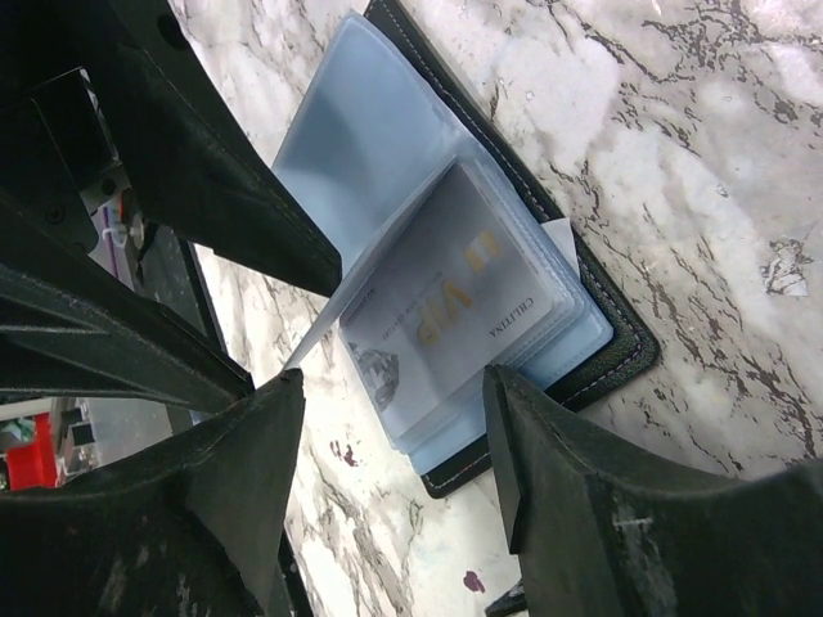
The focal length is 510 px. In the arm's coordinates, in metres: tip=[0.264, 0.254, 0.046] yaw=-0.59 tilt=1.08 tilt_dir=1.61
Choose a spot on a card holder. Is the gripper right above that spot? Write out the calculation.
Card holder: pixel (633, 350)
Going straight down, the gripper lands at: (439, 369)
Gap right in the image ≈ 0.058 m
Gap up in the image ≈ 0.011 m
Image right, in the arm's axes = (cos(yaw), sin(yaw)) = (cos(-0.59), sin(-0.59)) = (0.831, -0.556)
Image up, in the arm's axes = (-sin(yaw), cos(yaw)) = (0.556, 0.831)
Move = gap right × image right + gap up × image up = 0.058 × (0.831, -0.556) + 0.011 × (0.556, 0.831) = (0.054, -0.023) m
Goal = tip + move = (0.264, 0.254) + (0.054, -0.023) = (0.318, 0.231) m
Length of the move = √(0.054² + (-0.023)²) = 0.059 m
Lined up (within 0.02 m)? 0.059 ≥ 0.02, so no
